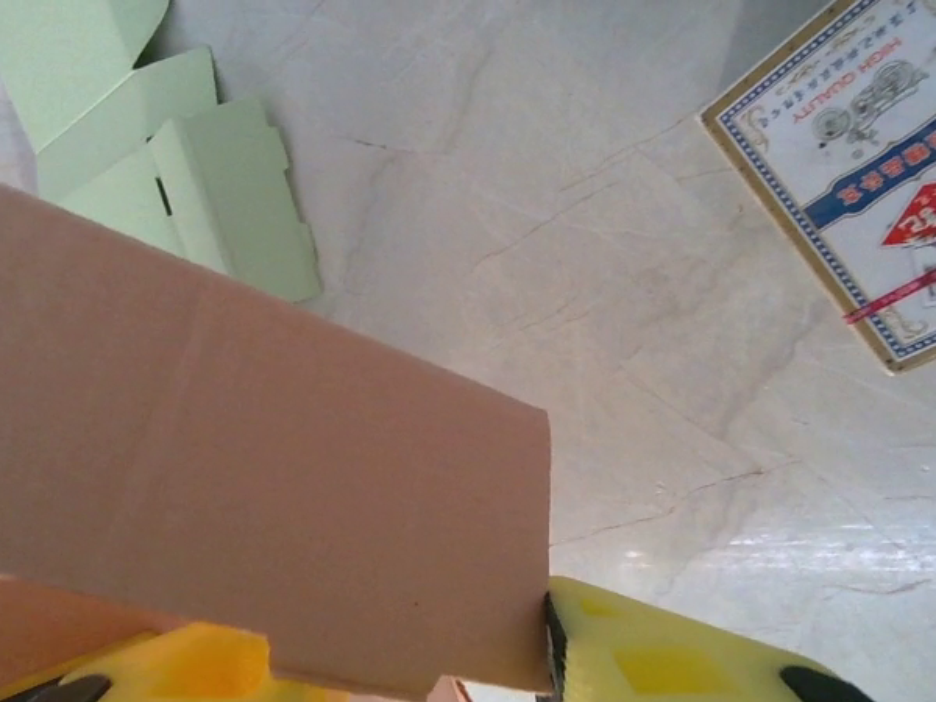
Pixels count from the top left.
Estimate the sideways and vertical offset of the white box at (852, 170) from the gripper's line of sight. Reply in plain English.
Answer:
Lining up the fingers on the white box at (852, 170) means moving them 4.1in right and 2.0in up.
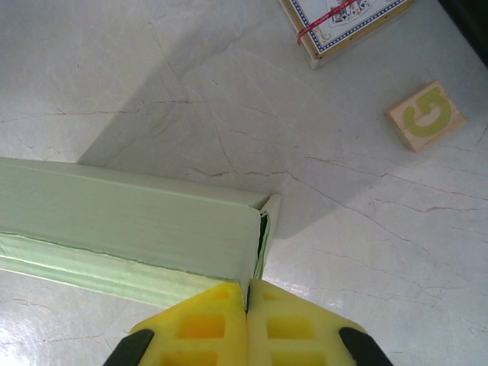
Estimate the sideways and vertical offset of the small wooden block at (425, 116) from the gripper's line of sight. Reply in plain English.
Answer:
Lining up the fingers on the small wooden block at (425, 116) means moving them 4.0in right and 1.3in up.
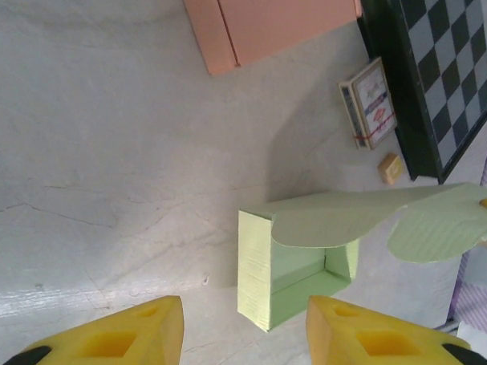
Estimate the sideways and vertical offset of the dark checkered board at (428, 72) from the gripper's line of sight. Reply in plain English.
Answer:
Lining up the fingers on the dark checkered board at (428, 72) means moving them 8.7in right and 1.5in up.
